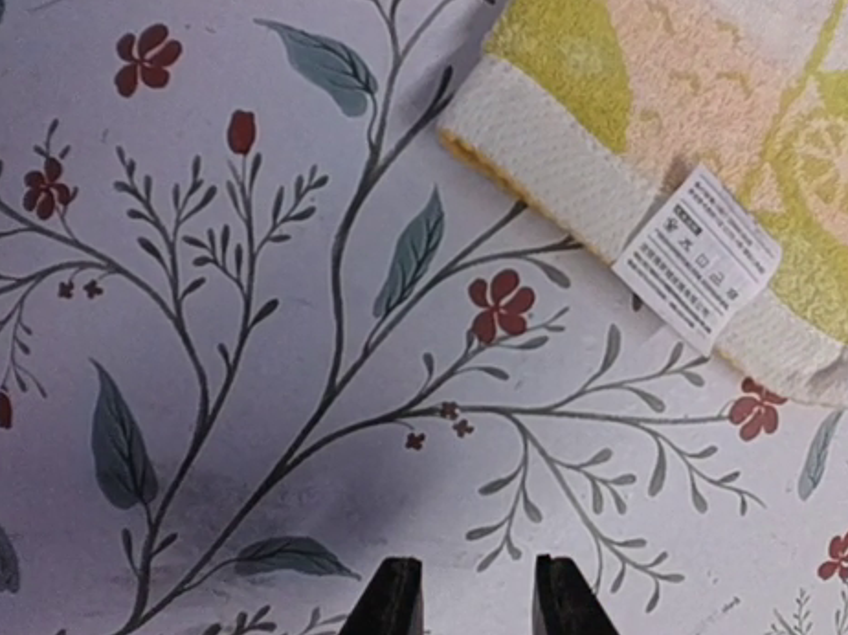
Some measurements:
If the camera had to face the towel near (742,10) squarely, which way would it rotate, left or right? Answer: right
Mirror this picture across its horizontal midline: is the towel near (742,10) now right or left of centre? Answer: right
